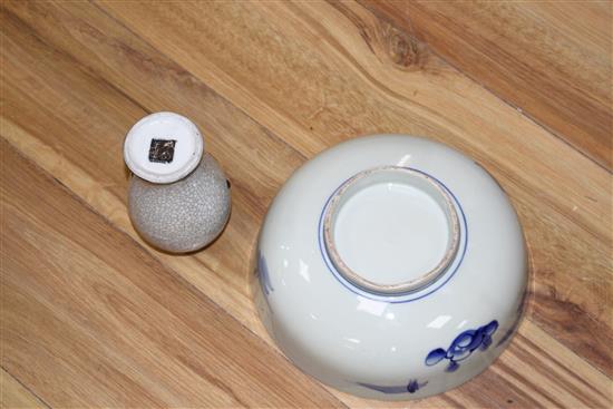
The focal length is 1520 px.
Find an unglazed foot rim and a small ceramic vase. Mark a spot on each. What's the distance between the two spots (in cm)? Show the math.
Unglazed foot rim: pixel (401, 178), depth ≈ 128.3 cm
Small ceramic vase: pixel (174, 184), depth ≈ 132.5 cm
Offset in the image plane ≈ 19.5 cm
Depth offset = 132.5 - 128.3 = 4.2 cm
Straight-line distance = √(offset in the image plane² + depth offset²) = √(19.5² + 4.2²) = 19.9 cm
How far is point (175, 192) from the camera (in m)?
1.334
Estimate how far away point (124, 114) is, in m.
1.499
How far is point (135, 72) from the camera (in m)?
1.511
